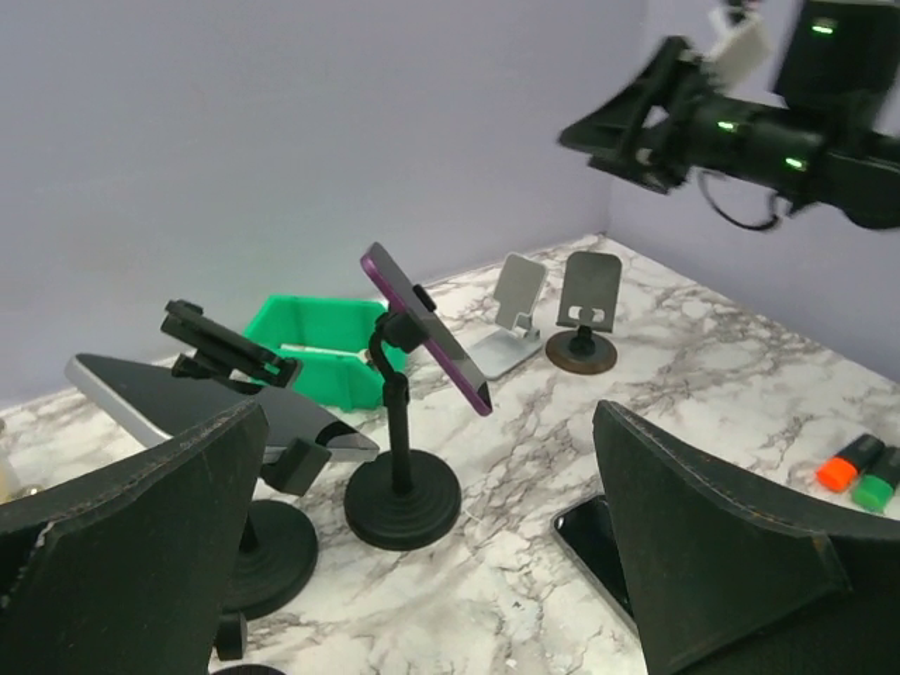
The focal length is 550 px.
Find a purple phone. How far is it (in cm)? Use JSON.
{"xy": [380, 266], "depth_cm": 37.5}
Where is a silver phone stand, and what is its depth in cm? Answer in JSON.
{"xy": [513, 343], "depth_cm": 74.2}
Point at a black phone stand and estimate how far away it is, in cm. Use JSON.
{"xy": [404, 495], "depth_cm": 51.7}
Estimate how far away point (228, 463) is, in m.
0.12
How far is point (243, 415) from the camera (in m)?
0.13
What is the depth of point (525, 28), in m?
0.76
